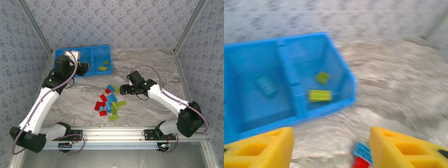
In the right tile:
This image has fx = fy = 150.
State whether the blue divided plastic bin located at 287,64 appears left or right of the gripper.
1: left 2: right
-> 1
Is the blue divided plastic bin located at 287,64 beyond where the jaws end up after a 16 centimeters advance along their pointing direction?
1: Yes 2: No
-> 1
